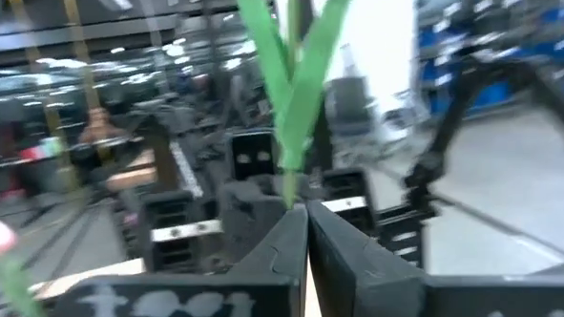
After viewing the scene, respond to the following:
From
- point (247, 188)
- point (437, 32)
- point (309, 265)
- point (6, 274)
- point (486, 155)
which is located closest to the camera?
point (309, 265)

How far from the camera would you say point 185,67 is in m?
3.839

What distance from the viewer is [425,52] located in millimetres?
4132

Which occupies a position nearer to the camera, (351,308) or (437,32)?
(351,308)

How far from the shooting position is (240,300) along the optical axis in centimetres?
3.4

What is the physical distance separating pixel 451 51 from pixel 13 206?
620.9 cm

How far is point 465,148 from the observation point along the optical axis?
3991 millimetres

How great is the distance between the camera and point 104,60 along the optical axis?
3.945m

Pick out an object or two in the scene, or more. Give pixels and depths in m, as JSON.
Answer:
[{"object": "green stem", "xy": [293, 101], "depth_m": 0.131}]

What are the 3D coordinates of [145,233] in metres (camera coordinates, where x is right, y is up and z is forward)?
(-0.099, -0.055, 0.223)

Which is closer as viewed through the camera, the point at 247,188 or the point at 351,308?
the point at 351,308

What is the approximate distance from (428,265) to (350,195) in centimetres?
68.2

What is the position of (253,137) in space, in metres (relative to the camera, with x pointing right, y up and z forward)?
(-0.025, 0.019, 0.273)

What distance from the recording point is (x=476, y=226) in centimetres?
231.9

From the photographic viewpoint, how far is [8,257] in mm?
361

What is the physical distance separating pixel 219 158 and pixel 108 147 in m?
3.801

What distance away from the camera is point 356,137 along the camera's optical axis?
12.934 ft

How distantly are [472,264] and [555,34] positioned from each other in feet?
13.596
